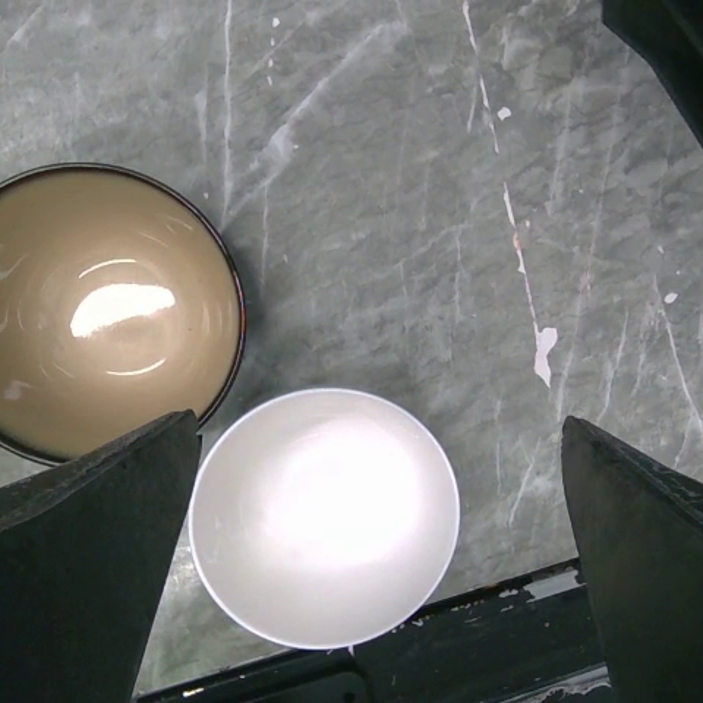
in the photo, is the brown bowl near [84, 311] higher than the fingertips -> Yes.
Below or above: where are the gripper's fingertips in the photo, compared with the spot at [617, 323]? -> In the photo, the gripper's fingertips are below the spot at [617, 323].
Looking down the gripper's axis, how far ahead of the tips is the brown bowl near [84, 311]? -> The brown bowl near [84, 311]: 12.3 centimetres.
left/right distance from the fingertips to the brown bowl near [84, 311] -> 14.6 centimetres left, more or less.
